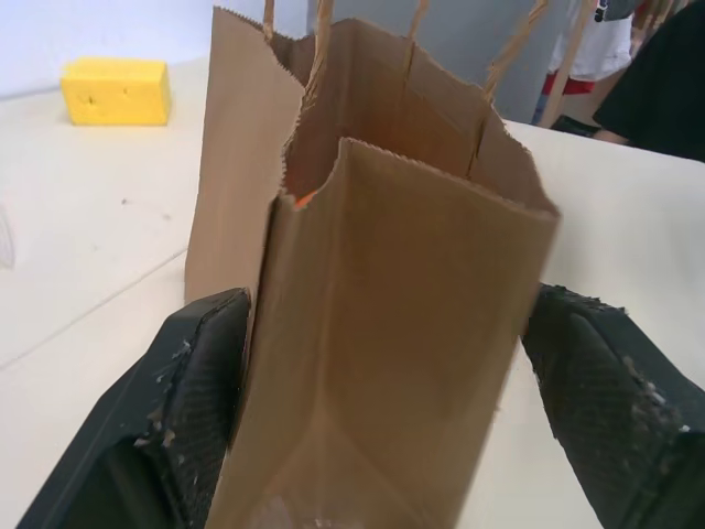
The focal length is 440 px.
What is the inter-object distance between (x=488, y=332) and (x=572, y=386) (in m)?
0.020

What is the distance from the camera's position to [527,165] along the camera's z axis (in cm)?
10.3

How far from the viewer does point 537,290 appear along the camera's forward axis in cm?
8.5

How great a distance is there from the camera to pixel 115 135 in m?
0.440

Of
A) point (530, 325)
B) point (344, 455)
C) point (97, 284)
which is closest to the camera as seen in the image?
point (530, 325)

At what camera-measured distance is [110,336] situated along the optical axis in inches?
9.26

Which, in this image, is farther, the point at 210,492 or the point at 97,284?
the point at 97,284

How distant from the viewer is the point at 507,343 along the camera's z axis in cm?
9.2

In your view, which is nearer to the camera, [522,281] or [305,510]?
[522,281]

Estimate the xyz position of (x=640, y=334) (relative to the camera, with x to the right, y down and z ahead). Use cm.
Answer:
(4.6, 1.1, 7.0)

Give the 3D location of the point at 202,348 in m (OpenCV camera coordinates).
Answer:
(-0.024, 0.013, 0.068)

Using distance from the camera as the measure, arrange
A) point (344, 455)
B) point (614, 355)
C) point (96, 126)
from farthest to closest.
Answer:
point (96, 126) → point (344, 455) → point (614, 355)

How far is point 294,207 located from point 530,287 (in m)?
0.047

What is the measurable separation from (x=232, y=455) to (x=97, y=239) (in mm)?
270

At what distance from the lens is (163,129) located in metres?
0.462

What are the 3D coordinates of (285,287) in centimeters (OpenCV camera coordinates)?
(-1.3, 0.4, 8.4)

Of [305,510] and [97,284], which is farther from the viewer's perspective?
[97,284]

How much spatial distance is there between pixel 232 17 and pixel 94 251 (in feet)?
0.690

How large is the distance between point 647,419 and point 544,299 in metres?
0.029

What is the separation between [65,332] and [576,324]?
0.832 feet

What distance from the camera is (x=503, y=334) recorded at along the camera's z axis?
0.299ft

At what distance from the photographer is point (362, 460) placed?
135mm

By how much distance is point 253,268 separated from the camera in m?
0.088
